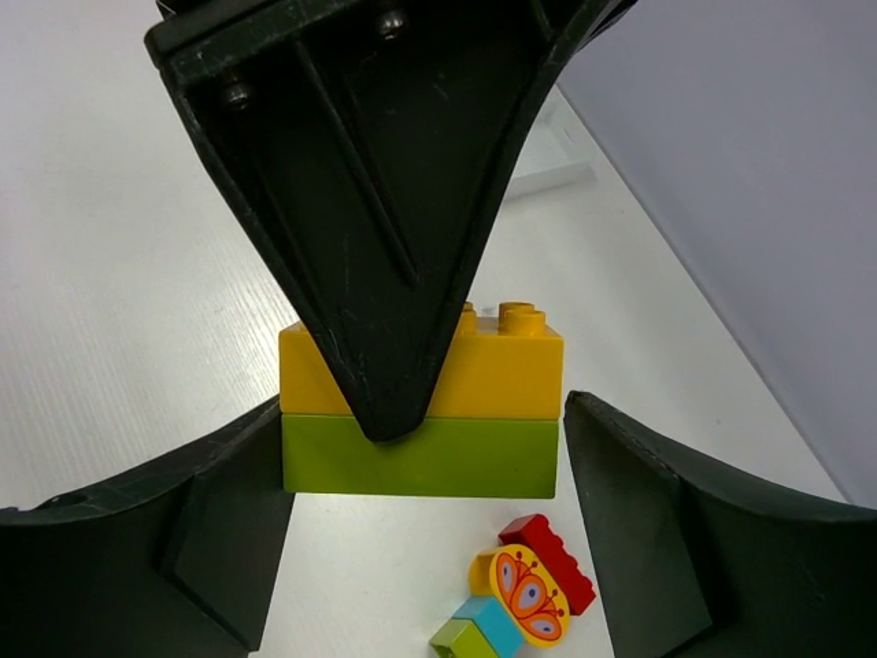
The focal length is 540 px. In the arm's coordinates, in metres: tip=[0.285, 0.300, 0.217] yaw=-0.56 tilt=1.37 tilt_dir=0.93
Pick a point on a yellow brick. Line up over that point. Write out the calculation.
Yellow brick: pixel (503, 363)
Spot straight below the gripper: (433, 402)
Gap right in the picture ≈ 0.002 m
Gap up in the picture ≈ -0.002 m
Picture right, in the arm's axes = (cos(yaw), sin(yaw)) = (cos(-0.56), sin(-0.56)) = (0.847, -0.531)
Picture up, in the arm's axes = (-sin(yaw), cos(yaw)) = (0.531, 0.847)
Move = gap right × picture right + gap up × picture up = 0.002 × (0.847, -0.531) + (-0.002) × (0.531, 0.847) = (0.001, -0.003) m
Target = tip + move = (0.285, 0.300) + (0.001, -0.003) = (0.286, 0.297) m
Length of the move = √(0.001² + (-0.003)²) = 0.003 m
Already lined up (within 0.02 m)? 0.003 < 0.02, so yes
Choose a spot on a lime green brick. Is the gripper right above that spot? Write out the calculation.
Lime green brick: pixel (458, 458)
Spot straight below the gripper: (433, 402)
Gap right in the picture ≈ -0.002 m
Gap up in the picture ≈ -0.020 m
Picture right, in the arm's axes = (cos(yaw), sin(yaw)) = (cos(-0.56), sin(-0.56)) = (0.847, -0.531)
Picture up, in the arm's axes = (-sin(yaw), cos(yaw)) = (0.531, 0.847)
Move = gap right × picture right + gap up × picture up = -0.002 × (0.847, -0.531) + (-0.020) × (0.531, 0.847) = (-0.012, -0.016) m
Target = tip + move = (0.285, 0.300) + (-0.012, -0.016) = (0.273, 0.284) m
Length of the move = √((-0.012)² + (-0.016)²) = 0.02000 m
Lined up (within 0.02 m)? 0.02000 ≥ 0.02, so no
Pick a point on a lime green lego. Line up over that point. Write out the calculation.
Lime green lego: pixel (458, 638)
Spot straight below the gripper: (433, 402)
Gap right in the picture ≈ 0.091 m
Gap up in the picture ≈ -0.062 m
Picture right, in the arm's axes = (cos(yaw), sin(yaw)) = (cos(-0.56), sin(-0.56)) = (0.847, -0.531)
Picture up, in the arm's axes = (-sin(yaw), cos(yaw)) = (0.531, 0.847)
Move = gap right × picture right + gap up × picture up = 0.091 × (0.847, -0.531) + (-0.062) × (0.531, 0.847) = (0.044, -0.101) m
Target = tip + move = (0.285, 0.300) + (0.044, -0.101) = (0.329, 0.199) m
Length of the move = √(0.044² + (-0.101)²) = 0.110 m
Already lined up (within 0.02 m)? 0.110 ≥ 0.02, so no
